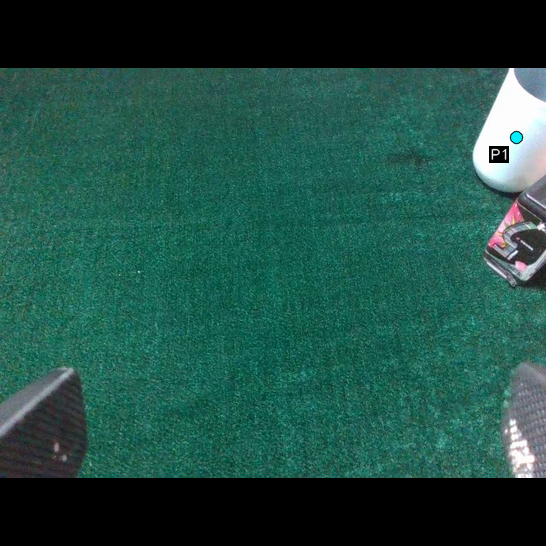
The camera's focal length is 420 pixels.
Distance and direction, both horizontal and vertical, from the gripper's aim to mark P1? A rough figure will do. It needs 8 inches to the right and 1 inch up.
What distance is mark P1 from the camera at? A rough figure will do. It's about 14 inches away.
